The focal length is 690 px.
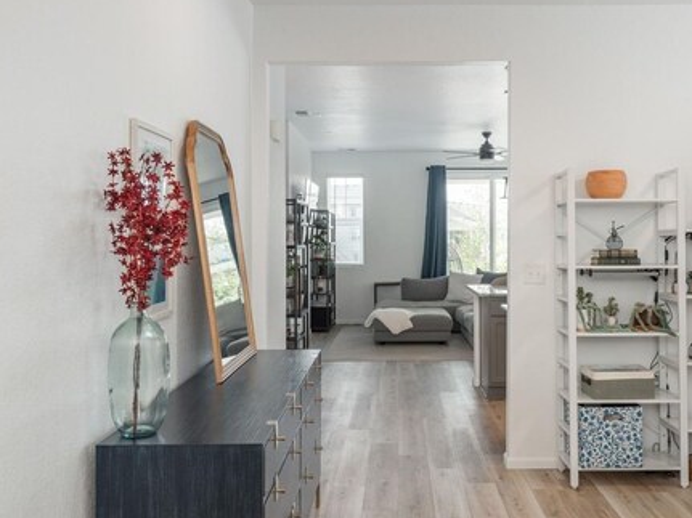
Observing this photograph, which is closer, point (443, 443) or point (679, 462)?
point (679, 462)

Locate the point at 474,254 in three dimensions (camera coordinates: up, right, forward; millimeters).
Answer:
(77, 2064, 10922)

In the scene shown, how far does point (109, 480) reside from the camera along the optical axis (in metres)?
1.86

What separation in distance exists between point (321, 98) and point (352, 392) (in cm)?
291

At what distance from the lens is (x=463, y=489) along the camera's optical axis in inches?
144

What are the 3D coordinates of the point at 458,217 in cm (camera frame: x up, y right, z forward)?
(67, 181, 1092)

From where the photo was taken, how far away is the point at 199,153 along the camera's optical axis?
301cm

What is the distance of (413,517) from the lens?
10.8 feet

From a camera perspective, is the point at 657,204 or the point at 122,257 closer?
the point at 122,257

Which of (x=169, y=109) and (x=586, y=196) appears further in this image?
(x=586, y=196)

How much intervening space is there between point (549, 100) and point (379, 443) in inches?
95.2

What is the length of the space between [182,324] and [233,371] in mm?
305

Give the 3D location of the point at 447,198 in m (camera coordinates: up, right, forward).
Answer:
(0.97, 1.61, 10.81)

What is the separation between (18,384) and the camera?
63.7 inches

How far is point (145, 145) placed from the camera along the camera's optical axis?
2.41m

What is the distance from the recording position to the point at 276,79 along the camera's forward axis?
494cm

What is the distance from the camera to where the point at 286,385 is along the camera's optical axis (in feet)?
8.64

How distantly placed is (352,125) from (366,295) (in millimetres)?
3397

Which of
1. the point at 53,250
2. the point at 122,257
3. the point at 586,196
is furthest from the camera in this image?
the point at 586,196

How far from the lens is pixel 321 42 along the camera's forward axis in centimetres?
411

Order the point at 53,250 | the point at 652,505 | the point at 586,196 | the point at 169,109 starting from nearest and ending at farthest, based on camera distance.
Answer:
the point at 53,250 < the point at 169,109 < the point at 652,505 < the point at 586,196

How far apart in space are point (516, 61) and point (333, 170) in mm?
7054

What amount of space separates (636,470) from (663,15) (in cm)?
267
